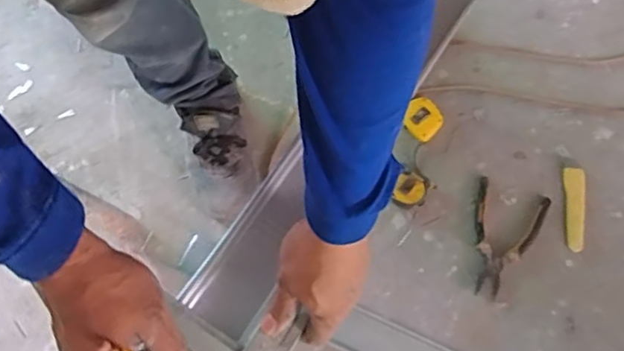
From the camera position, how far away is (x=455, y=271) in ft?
3.256

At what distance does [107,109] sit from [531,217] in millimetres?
771

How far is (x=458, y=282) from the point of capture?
3.240ft

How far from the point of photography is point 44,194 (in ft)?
1.264

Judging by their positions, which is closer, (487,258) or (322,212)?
(322,212)

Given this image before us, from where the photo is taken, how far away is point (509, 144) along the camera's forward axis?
102.5 cm

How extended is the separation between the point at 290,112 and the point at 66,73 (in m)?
0.427

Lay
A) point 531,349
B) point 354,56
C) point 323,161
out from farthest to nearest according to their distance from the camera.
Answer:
point 531,349 → point 323,161 → point 354,56

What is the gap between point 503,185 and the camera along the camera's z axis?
3.321ft

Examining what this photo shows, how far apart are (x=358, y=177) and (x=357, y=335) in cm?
60.6

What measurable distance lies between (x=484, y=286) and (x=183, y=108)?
0.565 meters

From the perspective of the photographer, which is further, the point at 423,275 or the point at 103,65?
the point at 103,65

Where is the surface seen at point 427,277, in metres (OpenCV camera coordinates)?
(0.190, 0.164, 0.993)

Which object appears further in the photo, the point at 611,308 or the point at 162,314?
the point at 611,308

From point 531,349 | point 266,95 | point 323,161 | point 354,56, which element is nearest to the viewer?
point 354,56

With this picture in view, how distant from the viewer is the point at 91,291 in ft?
1.310

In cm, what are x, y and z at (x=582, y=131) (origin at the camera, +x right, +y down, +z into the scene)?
(47.1, -7.8, 102.0)

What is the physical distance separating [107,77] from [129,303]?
805 mm

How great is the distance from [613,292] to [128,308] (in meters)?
0.826

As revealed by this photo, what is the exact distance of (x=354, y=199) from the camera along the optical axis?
0.423 meters

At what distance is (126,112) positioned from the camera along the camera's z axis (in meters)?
1.098

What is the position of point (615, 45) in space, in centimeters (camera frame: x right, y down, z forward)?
(55.1, -23.6, 104.5)

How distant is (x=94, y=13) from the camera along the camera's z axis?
2.336 feet
